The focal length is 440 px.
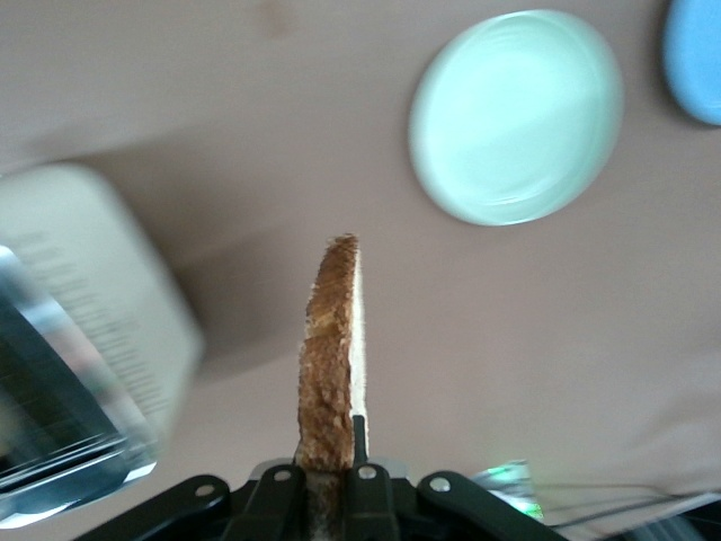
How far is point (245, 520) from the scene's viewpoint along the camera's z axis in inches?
3.61

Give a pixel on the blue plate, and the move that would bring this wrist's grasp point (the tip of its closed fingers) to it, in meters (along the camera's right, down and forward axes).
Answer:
[696,58], offset (0.345, -0.281, 0.273)

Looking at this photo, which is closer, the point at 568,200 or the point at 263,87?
the point at 263,87

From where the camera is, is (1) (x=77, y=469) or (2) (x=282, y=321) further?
(2) (x=282, y=321)

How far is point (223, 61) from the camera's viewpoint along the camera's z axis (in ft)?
1.29

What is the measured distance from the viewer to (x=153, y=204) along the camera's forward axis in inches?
17.12

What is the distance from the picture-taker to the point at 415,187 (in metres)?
0.46

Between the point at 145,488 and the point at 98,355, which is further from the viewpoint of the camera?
the point at 145,488

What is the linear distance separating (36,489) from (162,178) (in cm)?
28.2

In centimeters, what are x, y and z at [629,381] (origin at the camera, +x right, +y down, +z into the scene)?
(37.9, 15.2, 61.8)

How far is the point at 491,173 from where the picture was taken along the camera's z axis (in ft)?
1.51

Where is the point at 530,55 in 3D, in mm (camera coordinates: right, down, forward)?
(160, -212, 418)

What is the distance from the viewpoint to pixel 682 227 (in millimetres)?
526

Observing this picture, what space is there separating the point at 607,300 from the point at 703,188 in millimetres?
167

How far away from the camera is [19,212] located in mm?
301

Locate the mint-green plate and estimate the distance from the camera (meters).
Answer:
[515,114], 0.440 meters

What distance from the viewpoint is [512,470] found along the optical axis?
662mm

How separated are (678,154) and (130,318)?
590mm

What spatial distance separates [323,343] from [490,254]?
1.335 feet
